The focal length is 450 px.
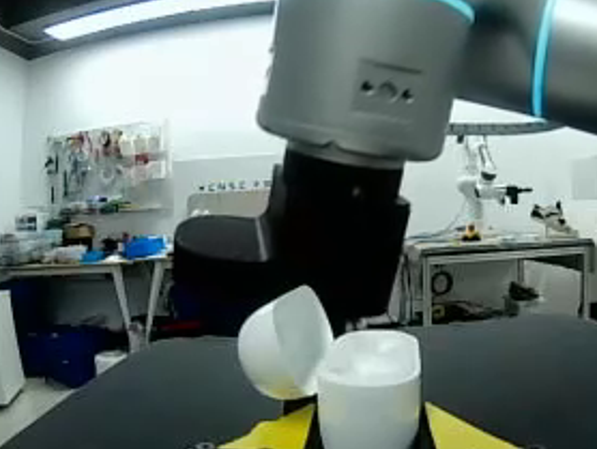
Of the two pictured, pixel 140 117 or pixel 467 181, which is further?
pixel 140 117

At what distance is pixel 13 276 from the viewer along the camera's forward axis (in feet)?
9.30

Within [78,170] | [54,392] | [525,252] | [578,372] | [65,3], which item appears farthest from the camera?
[78,170]

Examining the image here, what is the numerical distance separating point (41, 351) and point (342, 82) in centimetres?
302.8

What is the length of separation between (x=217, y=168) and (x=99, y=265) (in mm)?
1081

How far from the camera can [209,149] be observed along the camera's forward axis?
3.22 meters

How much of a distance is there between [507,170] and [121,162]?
285.5cm

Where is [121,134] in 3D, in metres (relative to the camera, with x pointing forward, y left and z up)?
(3.278, 1.386, 0.689)

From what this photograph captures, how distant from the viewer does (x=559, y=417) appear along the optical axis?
0.31 meters

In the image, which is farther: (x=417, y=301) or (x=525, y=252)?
(x=417, y=301)

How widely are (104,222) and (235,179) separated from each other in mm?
1111

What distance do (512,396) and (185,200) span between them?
9.965 ft

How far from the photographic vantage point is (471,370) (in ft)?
1.52

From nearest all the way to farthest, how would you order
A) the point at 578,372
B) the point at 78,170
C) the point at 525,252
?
the point at 578,372 < the point at 525,252 < the point at 78,170

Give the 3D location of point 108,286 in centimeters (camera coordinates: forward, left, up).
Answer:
(314.2, 142.5, -44.3)

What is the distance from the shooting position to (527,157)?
2.94 m

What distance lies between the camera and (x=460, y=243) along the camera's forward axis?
2.23 metres

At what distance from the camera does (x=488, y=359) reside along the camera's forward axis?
48.5 centimetres

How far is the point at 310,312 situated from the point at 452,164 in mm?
3037

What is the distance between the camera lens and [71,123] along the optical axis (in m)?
3.37

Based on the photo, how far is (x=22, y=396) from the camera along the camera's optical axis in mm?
2249

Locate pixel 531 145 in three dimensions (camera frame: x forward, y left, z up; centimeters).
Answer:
(293.6, -166.4, 59.4)
